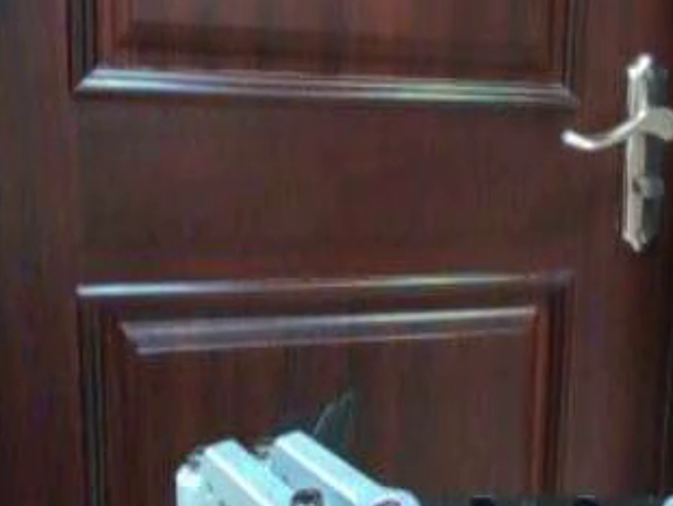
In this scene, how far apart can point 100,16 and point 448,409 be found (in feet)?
1.279

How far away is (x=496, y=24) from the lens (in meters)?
0.617

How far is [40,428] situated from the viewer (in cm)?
65.0

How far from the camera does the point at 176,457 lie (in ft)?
2.165

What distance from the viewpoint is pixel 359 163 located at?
63.0 cm

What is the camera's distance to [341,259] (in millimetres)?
641

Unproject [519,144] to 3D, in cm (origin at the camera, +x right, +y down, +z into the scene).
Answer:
(16.7, -7.5, 63.3)

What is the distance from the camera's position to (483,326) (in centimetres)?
65.7

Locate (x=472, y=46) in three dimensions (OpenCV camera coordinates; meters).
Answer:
(0.120, -0.139, 0.619)

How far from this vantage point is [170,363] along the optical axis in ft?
2.125

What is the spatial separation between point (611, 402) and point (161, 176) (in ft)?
1.463

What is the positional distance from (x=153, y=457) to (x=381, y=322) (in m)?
0.210

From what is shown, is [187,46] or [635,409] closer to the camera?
[187,46]

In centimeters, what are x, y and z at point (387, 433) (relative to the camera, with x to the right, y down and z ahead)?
(4.8, 12.4, 66.8)

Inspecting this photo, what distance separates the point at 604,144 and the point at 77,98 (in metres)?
0.441

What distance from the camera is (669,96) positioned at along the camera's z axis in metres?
0.626

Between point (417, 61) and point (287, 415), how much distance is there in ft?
0.861

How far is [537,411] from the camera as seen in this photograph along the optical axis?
2.209ft

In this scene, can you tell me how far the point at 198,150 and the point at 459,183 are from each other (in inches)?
8.82
